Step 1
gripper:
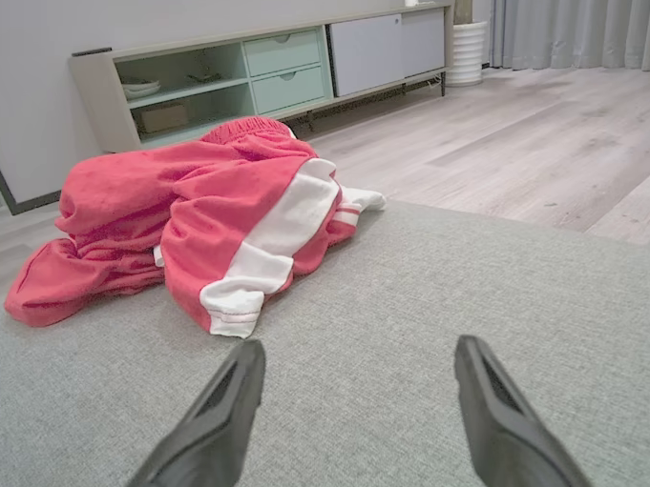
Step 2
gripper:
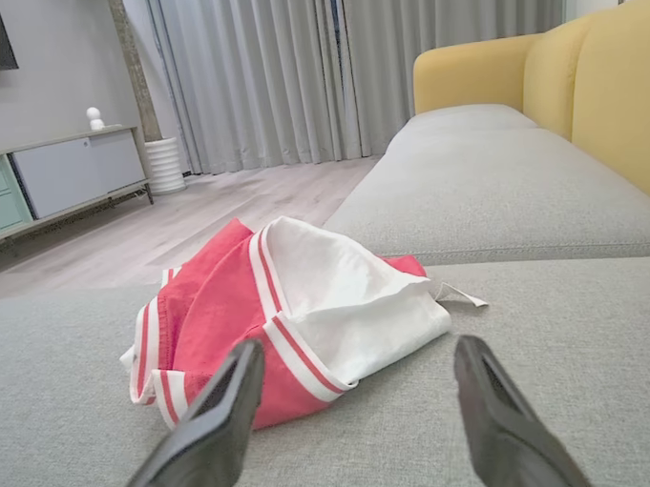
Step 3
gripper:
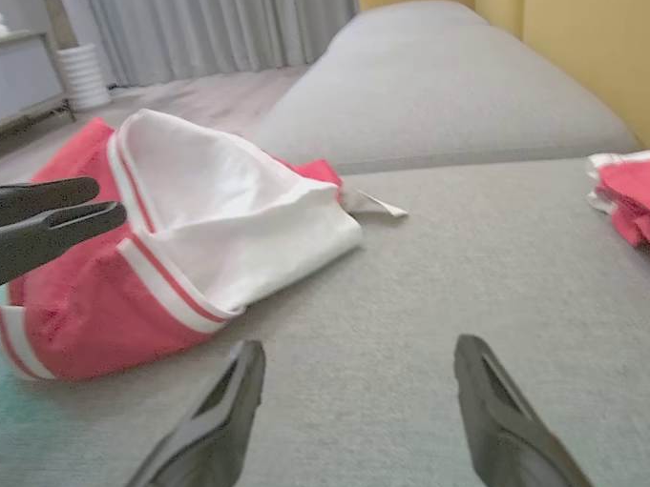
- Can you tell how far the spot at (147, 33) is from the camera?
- roughly 150.1 in
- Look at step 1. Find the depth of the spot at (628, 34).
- roughly 123.5 in
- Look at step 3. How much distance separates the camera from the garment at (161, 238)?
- roughly 9.2 in
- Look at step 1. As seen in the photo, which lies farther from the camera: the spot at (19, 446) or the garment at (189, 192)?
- the garment at (189, 192)
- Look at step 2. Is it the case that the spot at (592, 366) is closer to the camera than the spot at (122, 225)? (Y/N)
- Y
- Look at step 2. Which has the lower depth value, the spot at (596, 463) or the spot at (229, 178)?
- the spot at (596, 463)
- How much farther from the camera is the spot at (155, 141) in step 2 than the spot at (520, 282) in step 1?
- 124.9 in
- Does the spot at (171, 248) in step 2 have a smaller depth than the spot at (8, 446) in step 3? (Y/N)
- N
